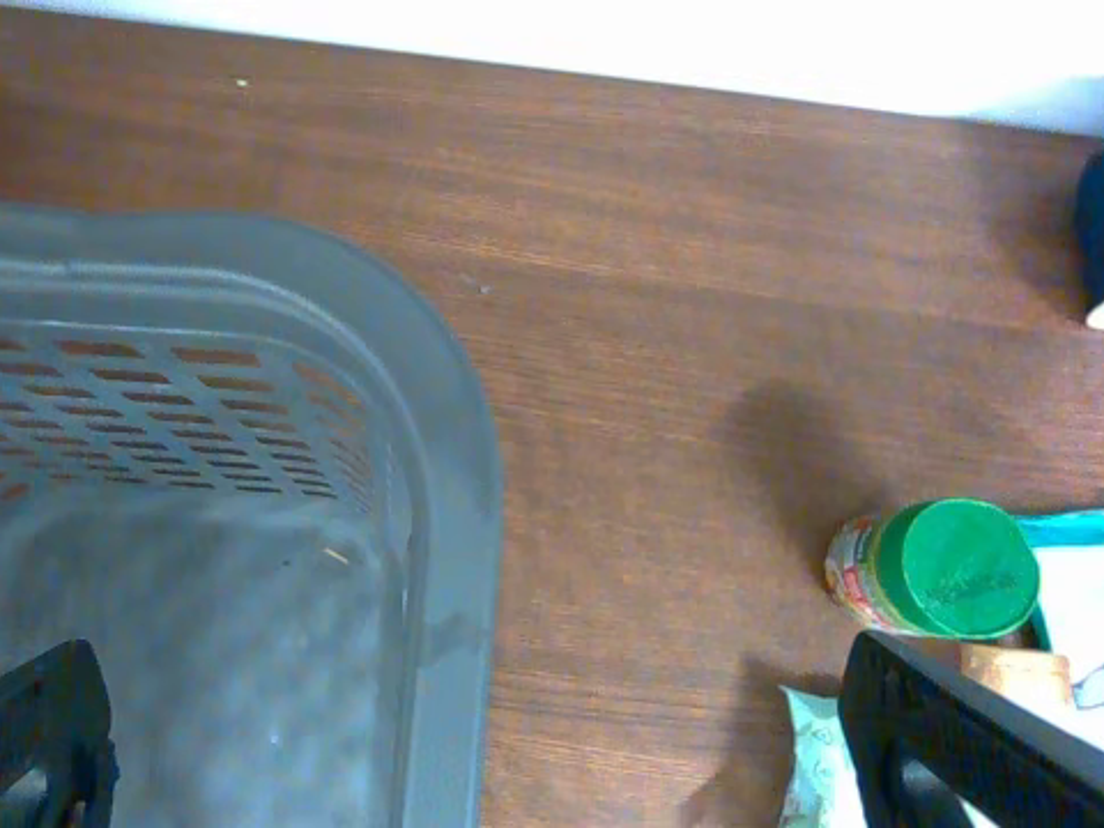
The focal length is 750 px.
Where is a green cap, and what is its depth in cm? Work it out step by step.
Pixel: (953, 555)
Endpoints: (957, 500), (957, 635)
Apparent span = 635 - 500 = 135 px
Actual span ~ 6.4 cm
Distance from the camera = focal length * actual span / apparent span = 750 * 6.4 / 135 = 35.6 cm
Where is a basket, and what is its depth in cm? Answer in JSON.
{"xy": [120, 435], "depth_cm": 31.0}
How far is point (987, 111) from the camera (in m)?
0.501
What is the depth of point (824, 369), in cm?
46.8
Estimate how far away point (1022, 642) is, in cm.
42.2
